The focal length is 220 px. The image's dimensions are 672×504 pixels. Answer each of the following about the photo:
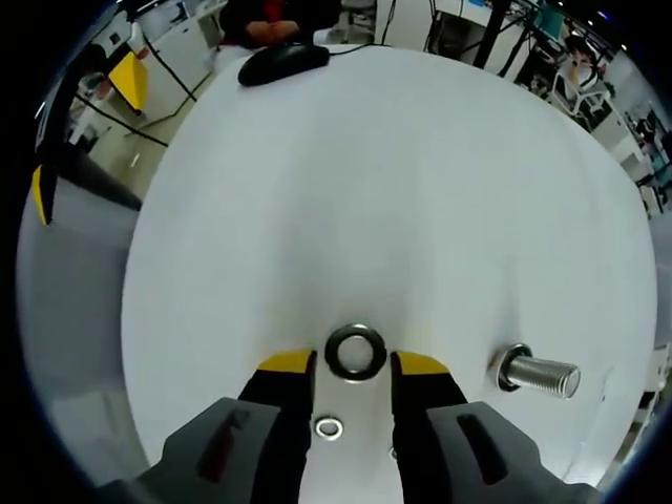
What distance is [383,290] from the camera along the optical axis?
13.1cm

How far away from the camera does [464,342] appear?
122 millimetres

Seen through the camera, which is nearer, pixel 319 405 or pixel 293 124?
pixel 319 405

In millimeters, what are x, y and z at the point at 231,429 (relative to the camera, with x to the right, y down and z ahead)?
(-32, 49, 42)

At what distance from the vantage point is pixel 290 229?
0.14 metres

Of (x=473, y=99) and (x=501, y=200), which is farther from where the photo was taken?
(x=473, y=99)

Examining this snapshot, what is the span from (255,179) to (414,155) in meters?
0.12

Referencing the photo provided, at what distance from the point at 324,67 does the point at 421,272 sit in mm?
246

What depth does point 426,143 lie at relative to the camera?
0.514 feet

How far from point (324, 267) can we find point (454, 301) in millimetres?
85

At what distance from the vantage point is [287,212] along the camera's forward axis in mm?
145

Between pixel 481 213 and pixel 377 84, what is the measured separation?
0.540 feet

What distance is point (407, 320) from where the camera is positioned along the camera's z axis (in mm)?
127

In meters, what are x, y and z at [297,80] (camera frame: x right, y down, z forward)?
(-0.051, -0.194, 0.183)

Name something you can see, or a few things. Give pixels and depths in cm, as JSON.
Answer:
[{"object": "white table", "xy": [348, 188], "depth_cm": 14.8}, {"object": "small washer", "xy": [328, 426], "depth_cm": 11.1}]

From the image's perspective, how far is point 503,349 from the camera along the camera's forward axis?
11.6cm

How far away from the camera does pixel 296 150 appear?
0.516 feet

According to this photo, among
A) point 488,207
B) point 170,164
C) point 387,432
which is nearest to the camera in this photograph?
point 387,432
